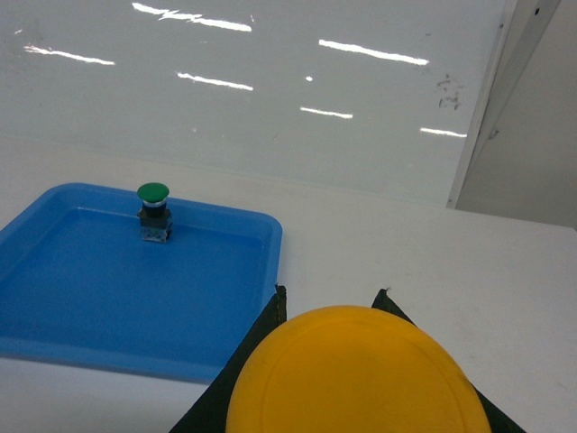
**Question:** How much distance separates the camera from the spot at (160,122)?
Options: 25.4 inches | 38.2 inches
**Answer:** 25.4 inches

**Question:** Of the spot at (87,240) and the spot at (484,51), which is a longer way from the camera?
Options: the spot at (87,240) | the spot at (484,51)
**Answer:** the spot at (484,51)

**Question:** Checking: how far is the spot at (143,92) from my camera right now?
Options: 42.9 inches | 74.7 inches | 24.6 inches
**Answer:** 24.6 inches

